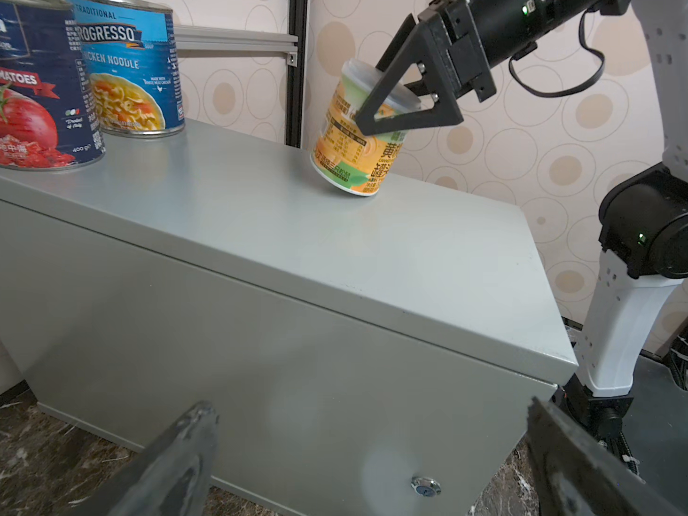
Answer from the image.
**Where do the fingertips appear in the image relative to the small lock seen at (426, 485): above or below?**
above

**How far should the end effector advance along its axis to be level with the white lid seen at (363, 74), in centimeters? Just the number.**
22.3

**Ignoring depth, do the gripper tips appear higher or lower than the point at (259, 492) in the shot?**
higher

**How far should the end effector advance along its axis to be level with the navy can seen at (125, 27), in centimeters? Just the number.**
27.2

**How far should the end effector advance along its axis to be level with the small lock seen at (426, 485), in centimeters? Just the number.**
9.1

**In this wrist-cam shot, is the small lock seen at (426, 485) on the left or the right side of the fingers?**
right

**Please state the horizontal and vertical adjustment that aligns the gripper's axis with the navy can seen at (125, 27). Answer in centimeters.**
left by 21.7, up by 11.8

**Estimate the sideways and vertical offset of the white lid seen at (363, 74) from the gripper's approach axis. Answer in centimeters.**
left by 0.4, up by 8.3

